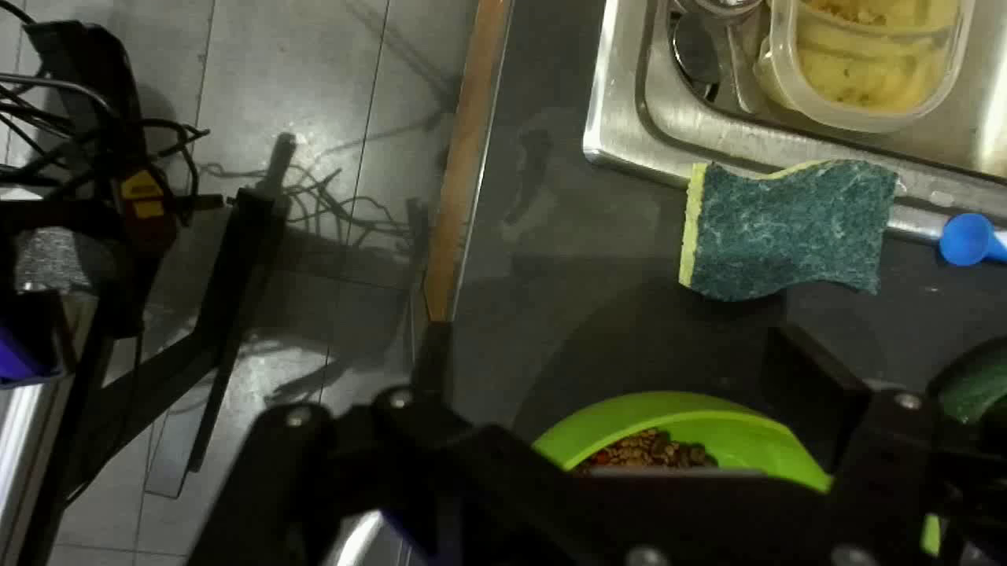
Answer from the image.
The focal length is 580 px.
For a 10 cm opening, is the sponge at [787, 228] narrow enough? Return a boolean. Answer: true
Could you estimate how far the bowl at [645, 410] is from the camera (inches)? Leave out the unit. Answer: 9.6
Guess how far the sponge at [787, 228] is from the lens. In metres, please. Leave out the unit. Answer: 0.302
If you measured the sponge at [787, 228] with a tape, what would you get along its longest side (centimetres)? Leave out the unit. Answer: 11.1
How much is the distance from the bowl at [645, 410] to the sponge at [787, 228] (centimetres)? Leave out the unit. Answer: 13.3
